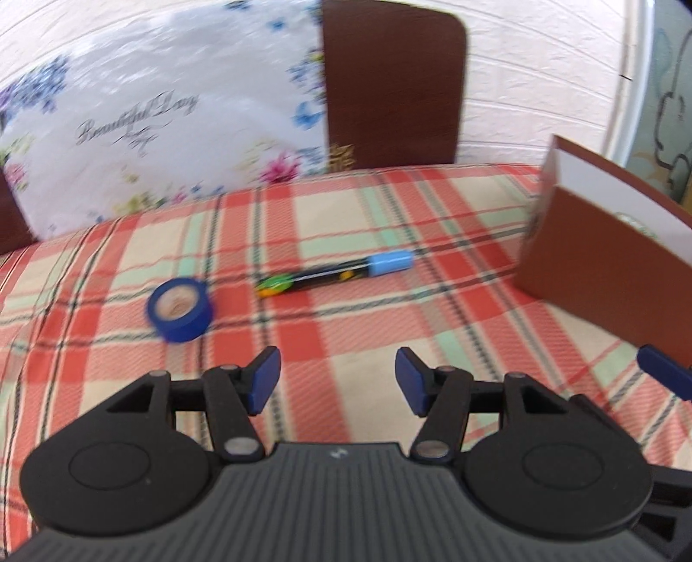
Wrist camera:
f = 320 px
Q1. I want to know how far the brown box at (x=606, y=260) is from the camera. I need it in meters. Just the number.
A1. 0.188

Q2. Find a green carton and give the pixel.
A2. not in frame

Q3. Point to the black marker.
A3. (x=335, y=275)

